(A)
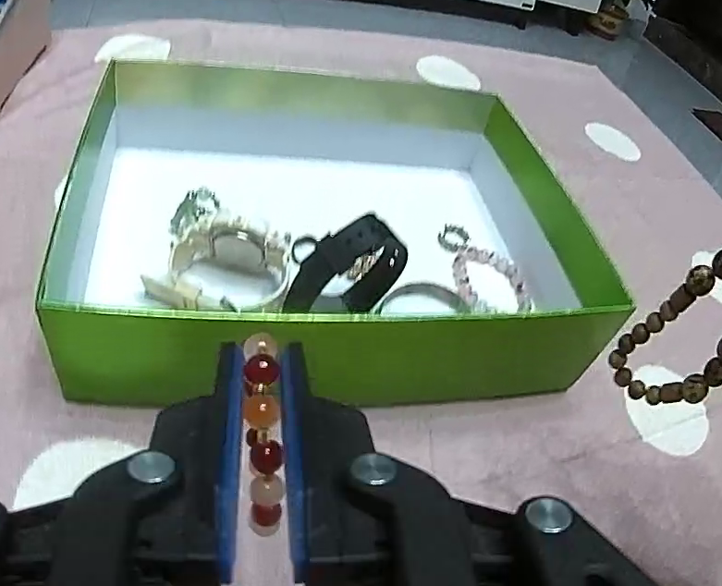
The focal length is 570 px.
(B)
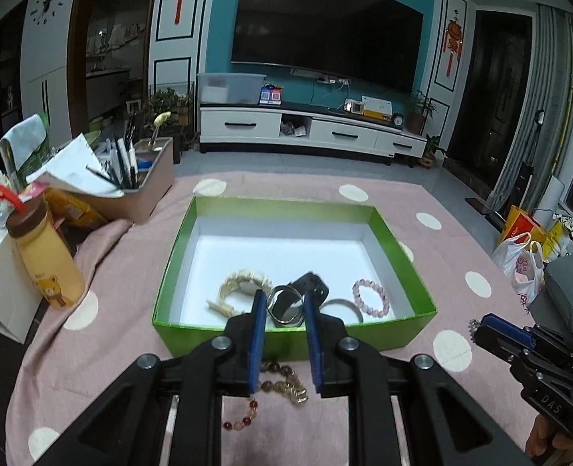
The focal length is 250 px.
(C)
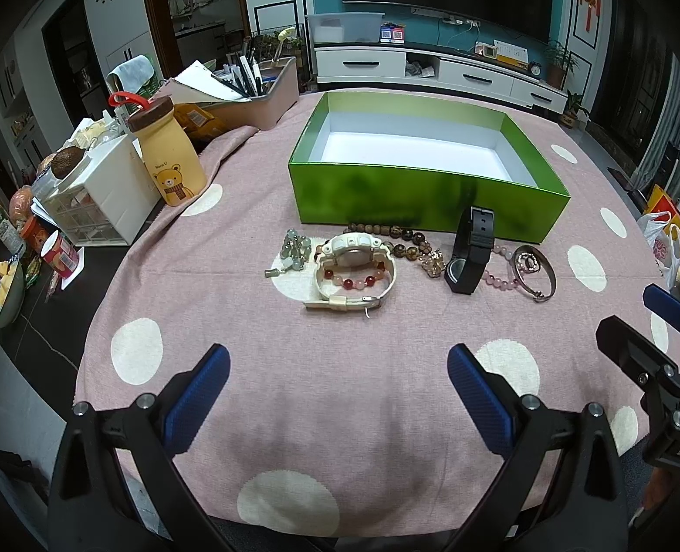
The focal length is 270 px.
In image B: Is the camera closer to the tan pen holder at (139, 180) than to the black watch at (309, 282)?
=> no
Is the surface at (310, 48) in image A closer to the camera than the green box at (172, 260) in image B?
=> no
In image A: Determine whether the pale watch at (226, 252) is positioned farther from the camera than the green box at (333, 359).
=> yes
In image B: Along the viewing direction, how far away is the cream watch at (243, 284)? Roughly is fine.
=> 28 cm
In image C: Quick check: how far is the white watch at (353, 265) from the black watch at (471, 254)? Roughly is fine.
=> 10 cm
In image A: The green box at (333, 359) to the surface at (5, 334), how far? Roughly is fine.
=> 17 cm
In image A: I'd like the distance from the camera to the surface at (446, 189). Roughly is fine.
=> 42 cm
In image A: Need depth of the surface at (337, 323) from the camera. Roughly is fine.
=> 22 cm
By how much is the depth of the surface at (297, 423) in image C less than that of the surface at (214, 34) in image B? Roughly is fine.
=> 125 cm
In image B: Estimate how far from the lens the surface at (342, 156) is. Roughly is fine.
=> 203 cm
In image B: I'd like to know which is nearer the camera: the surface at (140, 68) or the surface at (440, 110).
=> the surface at (440, 110)
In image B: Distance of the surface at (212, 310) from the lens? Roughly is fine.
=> 27 cm
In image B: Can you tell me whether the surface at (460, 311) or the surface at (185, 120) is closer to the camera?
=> the surface at (460, 311)
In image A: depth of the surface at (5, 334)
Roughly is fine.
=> 25 cm
